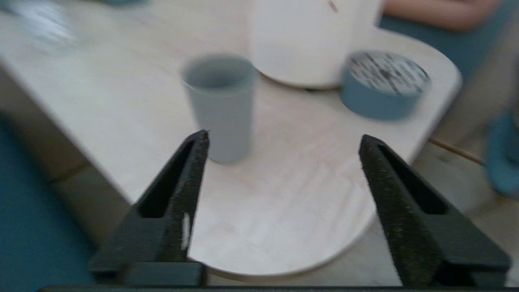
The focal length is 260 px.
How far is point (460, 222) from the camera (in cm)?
7.8
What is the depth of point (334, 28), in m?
0.372
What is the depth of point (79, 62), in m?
0.613
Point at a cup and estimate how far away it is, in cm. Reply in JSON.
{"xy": [220, 107], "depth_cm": 29.7}
